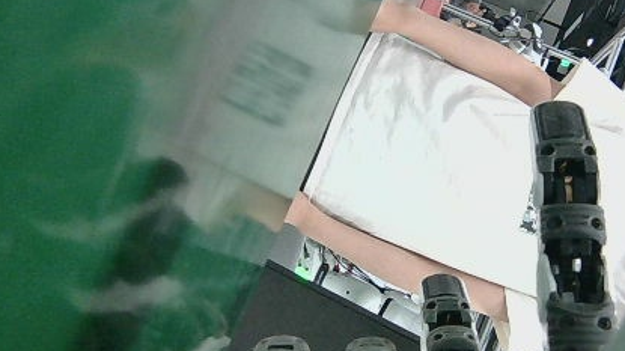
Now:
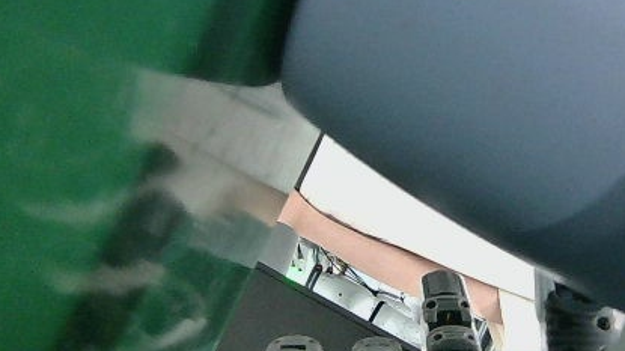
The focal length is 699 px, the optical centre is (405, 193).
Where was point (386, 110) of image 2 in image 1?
moved
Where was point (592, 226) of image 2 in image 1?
moved
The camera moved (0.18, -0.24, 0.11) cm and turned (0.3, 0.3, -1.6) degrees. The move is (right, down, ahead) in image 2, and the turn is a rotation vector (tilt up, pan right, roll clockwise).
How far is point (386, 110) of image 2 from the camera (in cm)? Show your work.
In image 1: it moved, so can't triangulate
Depth ≈ 13.0 cm
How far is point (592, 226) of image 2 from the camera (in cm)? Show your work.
In image 1: it moved, so can't triangulate
Depth ≈ 12.2 cm
